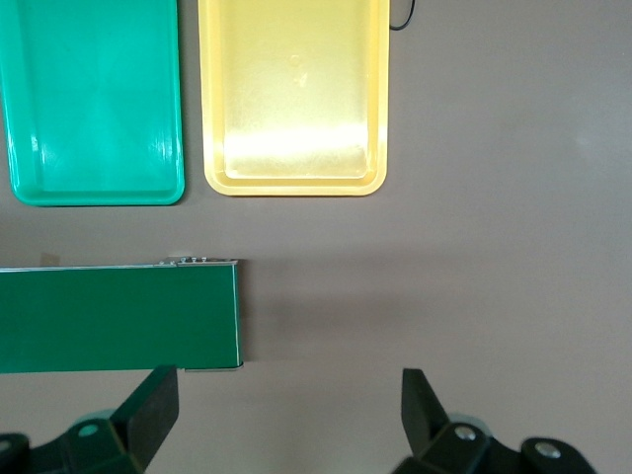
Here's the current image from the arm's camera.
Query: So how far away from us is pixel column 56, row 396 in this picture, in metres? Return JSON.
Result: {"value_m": 0.620}
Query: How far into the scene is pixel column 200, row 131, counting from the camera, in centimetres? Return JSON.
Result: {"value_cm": 56.9}
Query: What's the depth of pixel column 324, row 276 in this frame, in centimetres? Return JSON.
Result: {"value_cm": 60.1}
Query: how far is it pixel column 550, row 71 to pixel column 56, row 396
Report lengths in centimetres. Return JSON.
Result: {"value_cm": 93.0}
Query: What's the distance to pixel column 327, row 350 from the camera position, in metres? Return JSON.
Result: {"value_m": 0.616}
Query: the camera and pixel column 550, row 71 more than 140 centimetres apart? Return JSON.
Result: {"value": false}
